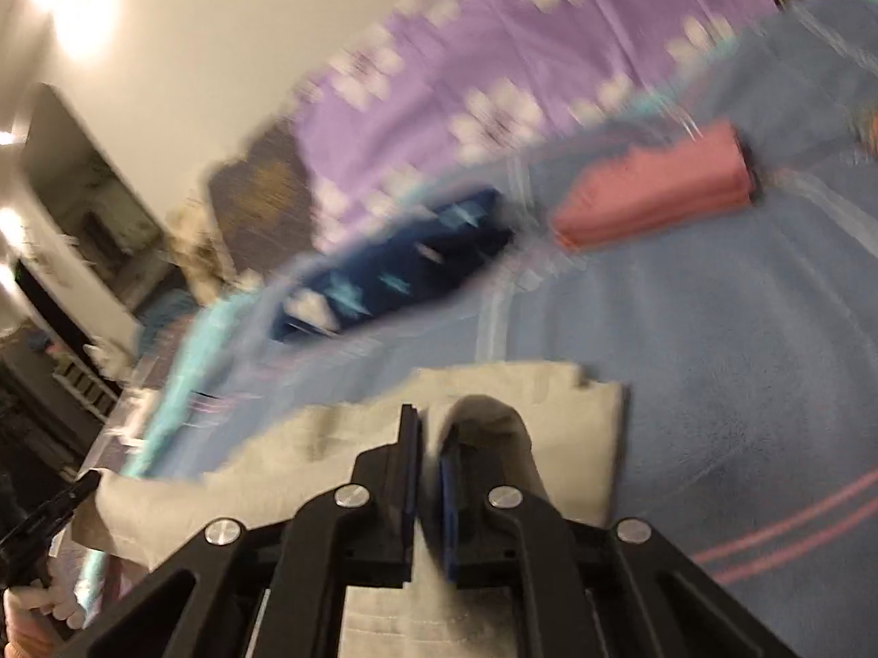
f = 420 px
**Question:** The patterned cloth at (x=441, y=247) narrower than 5 centimetres? Answer in JSON.
**Answer:** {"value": false}

**Question:** Going by the image alone, is the patterned cloth at (x=441, y=247) on the right or the left of the pink cloth at (x=647, y=189)? Answer in JSON.
**Answer:** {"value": "left"}

**Question:** Judging by depth from the camera, is the cream garment at (x=531, y=403) farther or closer than the patterned cloth at (x=441, y=247)? Answer in JSON.
**Answer:** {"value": "closer"}

**Question:** With respect to the cream garment at (x=531, y=403), does the pink cloth at (x=647, y=189) appear down or up in the frame? Answer in JSON.
**Answer:** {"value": "up"}

**Question:** Down or up in the picture: which way must the patterned cloth at (x=441, y=247) go to end up at the cream garment at (x=531, y=403)? Answer in JSON.
**Answer:** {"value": "down"}

